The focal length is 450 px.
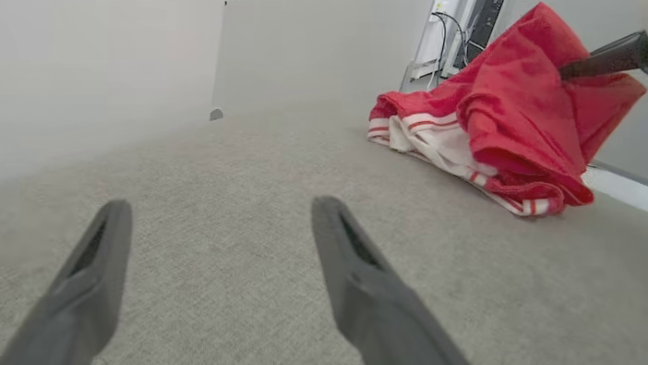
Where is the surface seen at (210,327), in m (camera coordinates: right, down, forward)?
(-0.048, 0.062, 0.195)

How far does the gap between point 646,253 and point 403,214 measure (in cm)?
15.7

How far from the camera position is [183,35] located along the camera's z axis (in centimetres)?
56.6

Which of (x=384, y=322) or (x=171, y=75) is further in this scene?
(x=171, y=75)

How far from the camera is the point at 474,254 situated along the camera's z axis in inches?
11.18

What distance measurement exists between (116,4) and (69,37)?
6.9cm

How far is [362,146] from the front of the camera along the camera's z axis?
1.279 feet

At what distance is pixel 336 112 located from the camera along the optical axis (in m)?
0.453

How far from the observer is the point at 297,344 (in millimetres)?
199

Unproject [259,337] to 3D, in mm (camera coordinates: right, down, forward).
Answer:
(-27, 65, 197)

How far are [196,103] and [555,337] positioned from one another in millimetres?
527

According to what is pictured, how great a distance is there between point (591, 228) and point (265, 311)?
243 mm

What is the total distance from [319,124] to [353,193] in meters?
0.117

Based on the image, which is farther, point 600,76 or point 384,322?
point 600,76

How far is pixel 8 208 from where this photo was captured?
235mm

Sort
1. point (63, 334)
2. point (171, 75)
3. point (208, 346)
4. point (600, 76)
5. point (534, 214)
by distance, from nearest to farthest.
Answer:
point (63, 334)
point (208, 346)
point (534, 214)
point (600, 76)
point (171, 75)

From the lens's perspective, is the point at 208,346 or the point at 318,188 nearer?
the point at 208,346

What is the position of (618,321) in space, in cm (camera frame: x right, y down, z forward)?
(14.8, 7.0, 27.0)

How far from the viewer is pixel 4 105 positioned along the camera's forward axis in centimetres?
38.6

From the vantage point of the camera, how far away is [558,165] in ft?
1.331

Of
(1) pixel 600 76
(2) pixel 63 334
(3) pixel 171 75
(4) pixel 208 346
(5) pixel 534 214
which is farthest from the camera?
(3) pixel 171 75

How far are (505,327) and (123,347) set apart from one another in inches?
6.90

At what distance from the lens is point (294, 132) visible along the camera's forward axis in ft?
1.278
